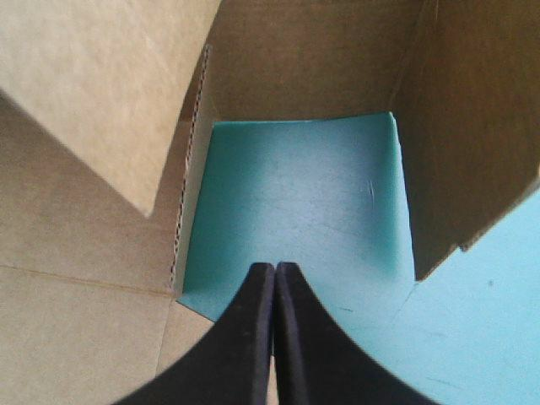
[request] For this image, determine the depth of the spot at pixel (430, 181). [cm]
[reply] 18.2 centimeters
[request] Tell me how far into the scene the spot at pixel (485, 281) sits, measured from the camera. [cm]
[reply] 21.4 centimeters
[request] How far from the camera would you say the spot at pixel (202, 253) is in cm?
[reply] 22.5 centimeters
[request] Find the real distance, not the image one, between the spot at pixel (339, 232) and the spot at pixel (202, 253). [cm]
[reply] 7.5 centimeters
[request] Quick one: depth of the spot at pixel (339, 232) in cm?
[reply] 22.4 centimeters
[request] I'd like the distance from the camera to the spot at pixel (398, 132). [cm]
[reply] 23.2 centimeters
